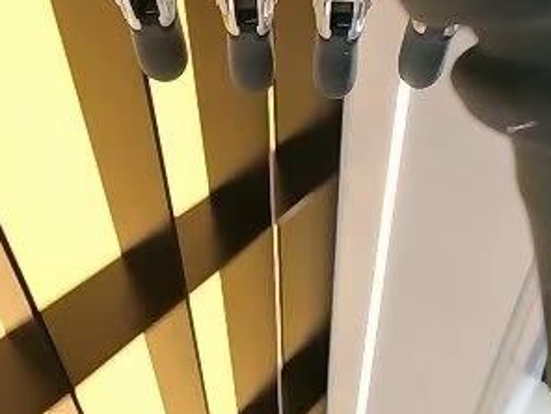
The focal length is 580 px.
The camera is separated from the point at (542, 92) by 6.6 cm.
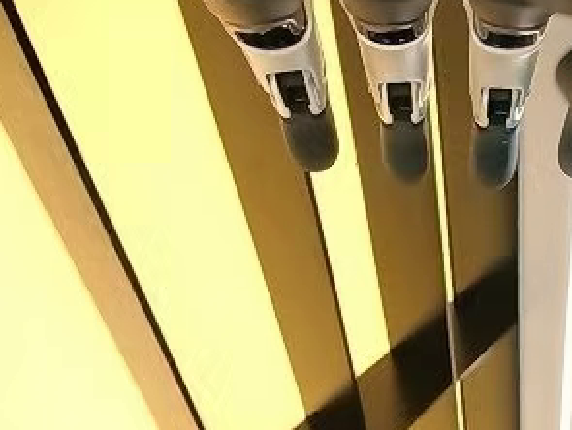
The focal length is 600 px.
The camera is separated from the point at (394, 82) by 16.3 cm.
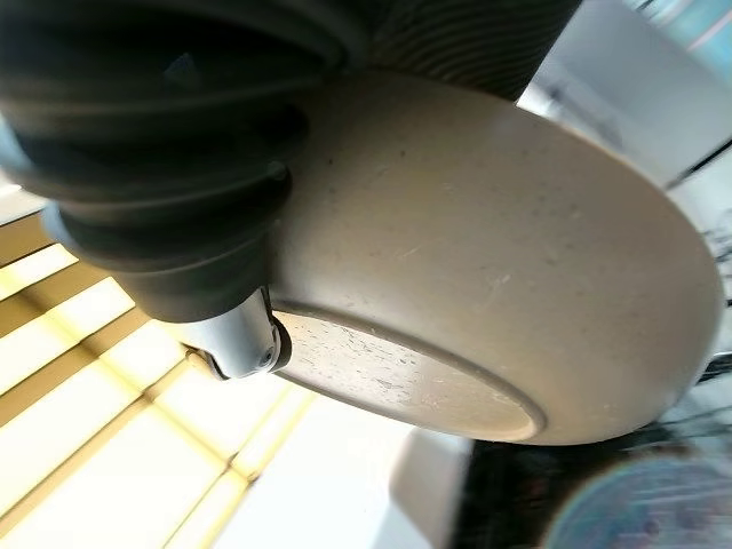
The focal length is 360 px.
The camera is separated from the point at (421, 364) by 12.9 cm.
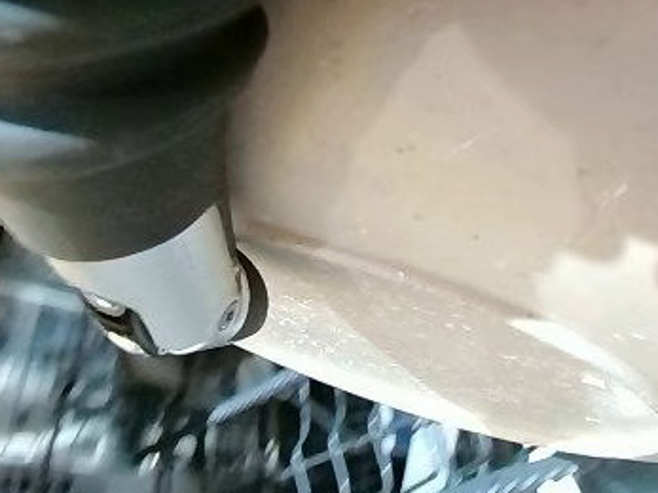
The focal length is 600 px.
The camera is separated from the point at (452, 332) by 13.4 cm.
